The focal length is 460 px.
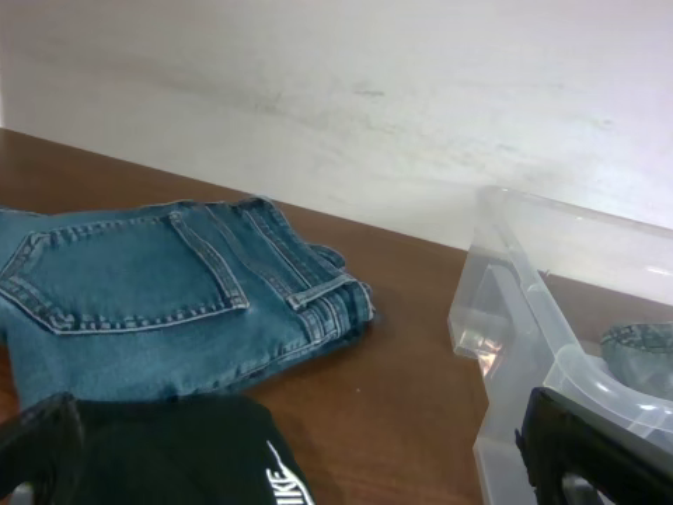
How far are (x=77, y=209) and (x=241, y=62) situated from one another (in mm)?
267

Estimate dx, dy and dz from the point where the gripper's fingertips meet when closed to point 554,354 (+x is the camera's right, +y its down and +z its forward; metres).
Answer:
(0.115, 0.017, 0.137)

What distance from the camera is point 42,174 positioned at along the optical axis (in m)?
0.549

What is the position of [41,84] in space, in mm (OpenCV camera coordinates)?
(-415, -236, 610)

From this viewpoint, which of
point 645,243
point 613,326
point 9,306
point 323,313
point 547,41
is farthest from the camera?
point 547,41

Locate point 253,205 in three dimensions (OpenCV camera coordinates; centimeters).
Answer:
(-8.9, -5.0, 48.1)

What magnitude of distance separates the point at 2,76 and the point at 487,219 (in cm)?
67.9

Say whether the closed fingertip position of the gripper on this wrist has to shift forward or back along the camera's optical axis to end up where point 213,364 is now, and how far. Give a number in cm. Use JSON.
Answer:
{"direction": "forward", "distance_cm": 19.2}

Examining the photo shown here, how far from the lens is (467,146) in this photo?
575mm

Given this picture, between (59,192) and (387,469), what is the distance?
0.473 meters

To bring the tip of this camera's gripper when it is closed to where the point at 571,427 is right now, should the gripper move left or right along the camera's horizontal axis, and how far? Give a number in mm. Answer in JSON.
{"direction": "right", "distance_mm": 48}

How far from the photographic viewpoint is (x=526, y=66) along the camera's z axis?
0.529 m

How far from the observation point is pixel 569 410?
84mm

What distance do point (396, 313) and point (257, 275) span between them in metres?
0.162

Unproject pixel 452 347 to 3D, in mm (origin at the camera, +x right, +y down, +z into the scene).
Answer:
(107, 89, 433)

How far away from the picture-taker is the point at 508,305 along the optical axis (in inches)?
12.57

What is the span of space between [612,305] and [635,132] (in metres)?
0.222

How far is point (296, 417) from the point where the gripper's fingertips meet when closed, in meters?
0.238

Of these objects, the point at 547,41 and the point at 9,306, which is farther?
the point at 547,41

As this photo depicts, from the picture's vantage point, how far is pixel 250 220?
0.456 m

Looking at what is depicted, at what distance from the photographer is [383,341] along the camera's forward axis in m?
0.417

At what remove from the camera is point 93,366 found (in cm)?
25.3

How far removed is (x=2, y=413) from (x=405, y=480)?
0.841 feet

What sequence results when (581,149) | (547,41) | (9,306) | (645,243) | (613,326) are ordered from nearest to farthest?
(9,306)
(645,243)
(613,326)
(547,41)
(581,149)

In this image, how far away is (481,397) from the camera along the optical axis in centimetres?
38.2

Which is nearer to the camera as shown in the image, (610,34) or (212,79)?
(610,34)
